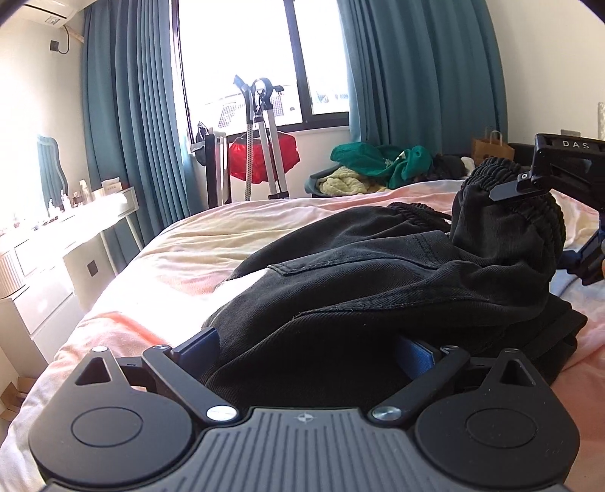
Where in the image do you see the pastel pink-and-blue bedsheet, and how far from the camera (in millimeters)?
(235, 242), 575 millimeters

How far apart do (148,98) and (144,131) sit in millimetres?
231

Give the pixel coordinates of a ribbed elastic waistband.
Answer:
(494,173)

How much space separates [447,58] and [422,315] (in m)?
2.238

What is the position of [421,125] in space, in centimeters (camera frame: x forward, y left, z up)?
(166.0, -78.9, 94.9)

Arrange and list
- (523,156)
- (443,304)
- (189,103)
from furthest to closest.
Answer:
(189,103) → (523,156) → (443,304)

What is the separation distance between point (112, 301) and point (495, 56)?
2.688 m

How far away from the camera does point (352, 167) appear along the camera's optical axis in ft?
5.244

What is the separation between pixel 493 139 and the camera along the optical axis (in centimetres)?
147.2

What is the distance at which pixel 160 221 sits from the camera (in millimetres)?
1803

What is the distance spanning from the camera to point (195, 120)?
181.7cm

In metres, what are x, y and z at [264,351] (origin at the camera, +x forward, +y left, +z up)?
(0.121, 0.019, -0.038)

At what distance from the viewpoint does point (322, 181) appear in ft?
5.344

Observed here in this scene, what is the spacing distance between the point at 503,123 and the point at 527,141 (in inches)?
10.88

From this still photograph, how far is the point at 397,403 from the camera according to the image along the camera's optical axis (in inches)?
2.56

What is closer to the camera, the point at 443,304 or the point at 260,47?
the point at 443,304

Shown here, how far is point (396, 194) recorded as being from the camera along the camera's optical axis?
730mm

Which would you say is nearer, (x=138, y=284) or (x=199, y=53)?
(x=138, y=284)

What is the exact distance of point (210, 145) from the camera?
101.2cm
